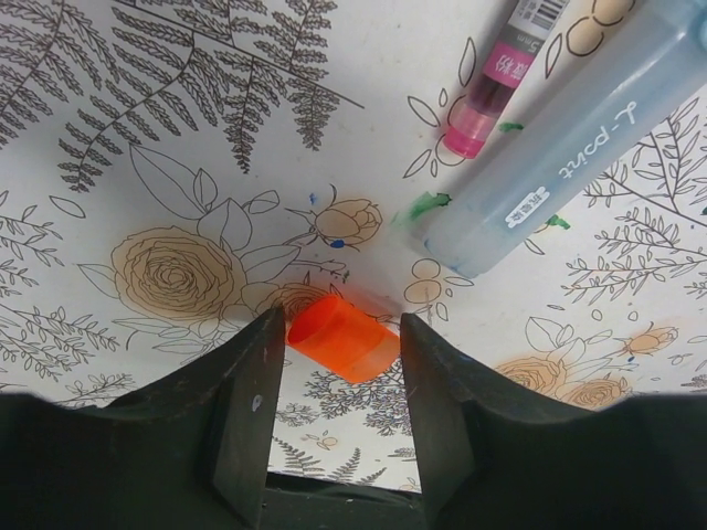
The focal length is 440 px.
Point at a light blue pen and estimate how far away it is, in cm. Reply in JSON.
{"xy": [649, 69], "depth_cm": 9.1}
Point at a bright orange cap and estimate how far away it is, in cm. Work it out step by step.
Pixel: (335, 334)
Edges: (302, 313), (386, 367)
Span in the image = sqrt((386 - 302)^2 + (367 - 313)^2) = 100 px
Physical span ≈ 3.4 cm
Distance = focal length * physical span / span in the image = 440 * 3.4 / 100 = 15.0 cm
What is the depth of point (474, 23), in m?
0.10
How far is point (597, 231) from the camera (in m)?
0.14
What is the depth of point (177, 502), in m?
0.06
